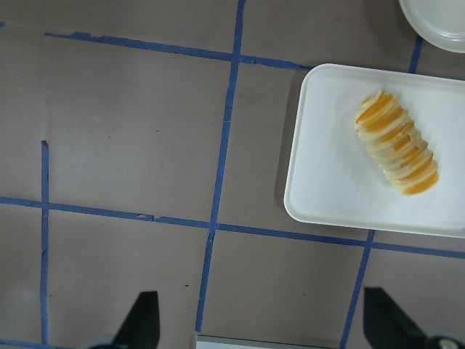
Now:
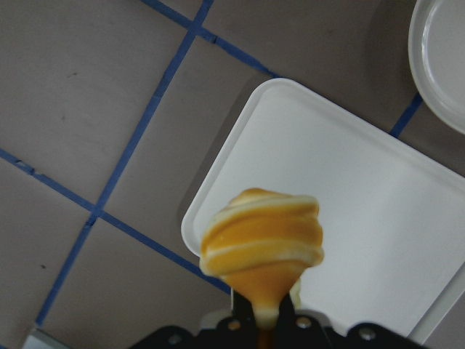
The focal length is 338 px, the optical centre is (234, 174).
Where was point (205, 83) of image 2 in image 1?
[259, 95]
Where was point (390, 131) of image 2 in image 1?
[408, 70]
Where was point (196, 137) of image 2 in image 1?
[267, 138]
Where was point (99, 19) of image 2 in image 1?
[160, 82]
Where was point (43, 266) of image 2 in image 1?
[186, 285]
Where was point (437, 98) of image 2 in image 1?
[433, 34]
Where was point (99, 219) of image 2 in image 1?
[217, 231]
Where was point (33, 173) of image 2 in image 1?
[154, 219]
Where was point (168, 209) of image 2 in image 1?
[266, 201]
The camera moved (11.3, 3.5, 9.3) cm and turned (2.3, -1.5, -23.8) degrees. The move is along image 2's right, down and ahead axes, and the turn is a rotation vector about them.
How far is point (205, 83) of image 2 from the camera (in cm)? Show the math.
Same point in image 1: (259, 95)
Lens distortion: small
Without the rotation = (259, 95) rotated by (-2.3, 1.5, 23.8) degrees = (294, 127)
Parallax in x = 294 - 205 = 89 px
Pixels from centre = 294 - 234 = 60 px
Depth = (focal length * move right - pixels from centre * move ahead) / parallax = (338 * 11.3 - 60 * 9.3) / 89 = (3819.4 - 558) / 89 = 3261.4 / 89 = 36.6 cm
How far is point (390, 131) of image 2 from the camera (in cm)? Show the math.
Same point in image 1: (408, 70)
Lens distortion: small
Without the rotation = (408, 70) rotated by (-2.3, 1.5, 23.8) degrees = (443, 164)
Parallax in x = 443 - 390 = 53 px
Pixels from centre = 443 - 234 = 209 px
Depth = (focal length * move right - pixels from centre * move ahead) / parallax = (338 * 11.3 - 209 * 9.3) / 53 = (3819.4 - 1943.7) / 53 = 1875.7 / 53 = 35.4 cm
